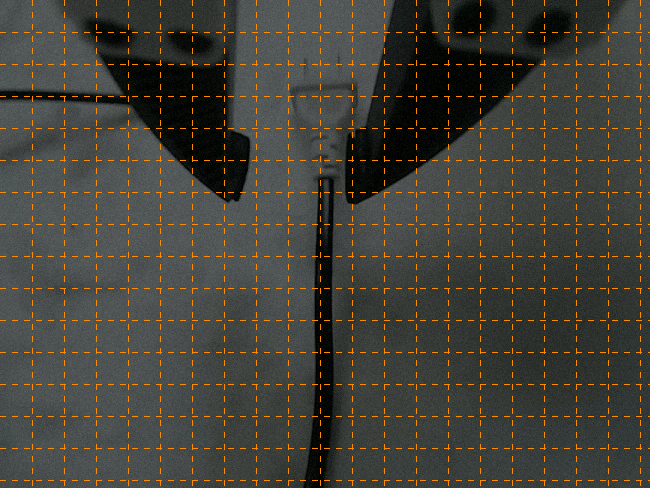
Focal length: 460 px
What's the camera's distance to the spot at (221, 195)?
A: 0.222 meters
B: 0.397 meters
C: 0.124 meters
C
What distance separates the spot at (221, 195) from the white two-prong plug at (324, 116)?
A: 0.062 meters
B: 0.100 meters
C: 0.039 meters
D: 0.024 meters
A
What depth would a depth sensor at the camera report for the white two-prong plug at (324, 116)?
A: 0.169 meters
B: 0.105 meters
A
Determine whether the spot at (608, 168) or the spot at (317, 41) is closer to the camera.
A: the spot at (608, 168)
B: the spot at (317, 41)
A
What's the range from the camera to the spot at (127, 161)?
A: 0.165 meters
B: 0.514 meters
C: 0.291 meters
A
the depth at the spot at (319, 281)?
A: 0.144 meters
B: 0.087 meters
A
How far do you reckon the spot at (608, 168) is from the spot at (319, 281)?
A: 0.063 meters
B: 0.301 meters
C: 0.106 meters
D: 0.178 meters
C
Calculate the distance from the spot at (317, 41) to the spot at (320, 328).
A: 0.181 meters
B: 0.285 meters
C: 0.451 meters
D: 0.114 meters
D
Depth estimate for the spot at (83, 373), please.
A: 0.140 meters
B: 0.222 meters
A
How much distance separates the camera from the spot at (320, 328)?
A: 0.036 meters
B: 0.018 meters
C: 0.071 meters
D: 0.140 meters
D
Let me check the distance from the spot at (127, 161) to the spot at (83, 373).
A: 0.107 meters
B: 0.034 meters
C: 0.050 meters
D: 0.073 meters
D
